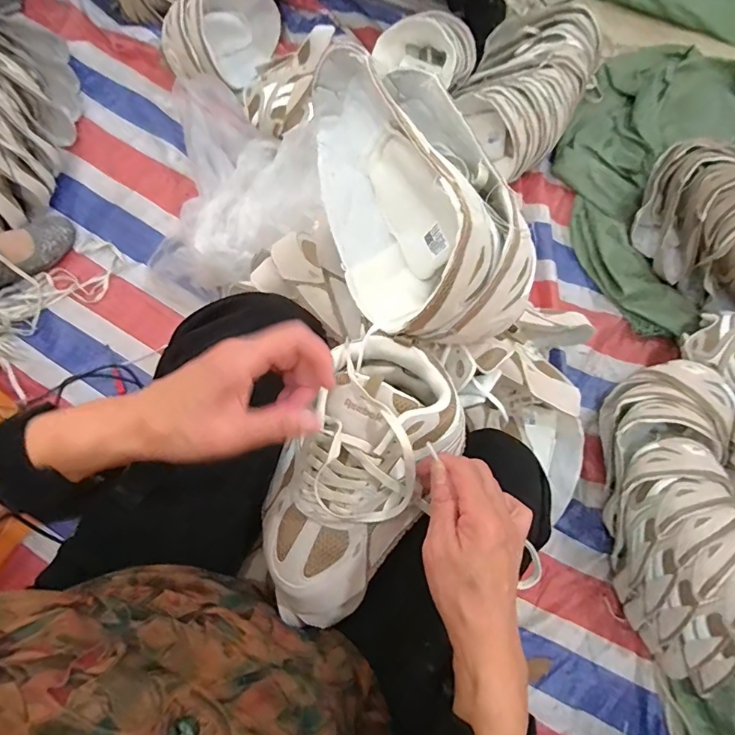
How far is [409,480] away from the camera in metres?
0.369

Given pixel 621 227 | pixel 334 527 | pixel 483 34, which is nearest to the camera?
pixel 334 527

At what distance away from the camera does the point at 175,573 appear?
0.380 meters

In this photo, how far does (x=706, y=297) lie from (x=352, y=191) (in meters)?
0.784

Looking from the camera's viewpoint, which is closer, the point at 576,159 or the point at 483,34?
the point at 576,159

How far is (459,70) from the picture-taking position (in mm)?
897

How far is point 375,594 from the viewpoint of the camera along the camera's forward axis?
1.316 feet

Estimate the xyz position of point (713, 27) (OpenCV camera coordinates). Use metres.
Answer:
(0.868, -0.853, 1.139)

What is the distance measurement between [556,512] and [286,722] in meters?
0.594

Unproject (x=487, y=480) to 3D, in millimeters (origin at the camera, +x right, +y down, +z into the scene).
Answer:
(91, 85, 344)

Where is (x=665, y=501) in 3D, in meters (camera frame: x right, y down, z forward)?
(0.424, 0.191, 0.646)

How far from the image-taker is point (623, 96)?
102.0 centimetres

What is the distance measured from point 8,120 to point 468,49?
91.6cm

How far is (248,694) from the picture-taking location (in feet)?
0.917

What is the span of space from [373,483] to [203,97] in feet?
2.835

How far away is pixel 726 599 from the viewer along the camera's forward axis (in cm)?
60.4

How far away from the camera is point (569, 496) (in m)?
0.747

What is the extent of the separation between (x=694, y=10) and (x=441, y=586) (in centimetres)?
154.2

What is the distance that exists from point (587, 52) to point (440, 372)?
896 mm

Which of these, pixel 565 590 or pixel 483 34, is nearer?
pixel 565 590

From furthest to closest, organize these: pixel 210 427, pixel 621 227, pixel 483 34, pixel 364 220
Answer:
pixel 483 34 → pixel 621 227 → pixel 364 220 → pixel 210 427

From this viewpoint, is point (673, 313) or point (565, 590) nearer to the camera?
point (565, 590)

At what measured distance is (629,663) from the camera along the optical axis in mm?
719
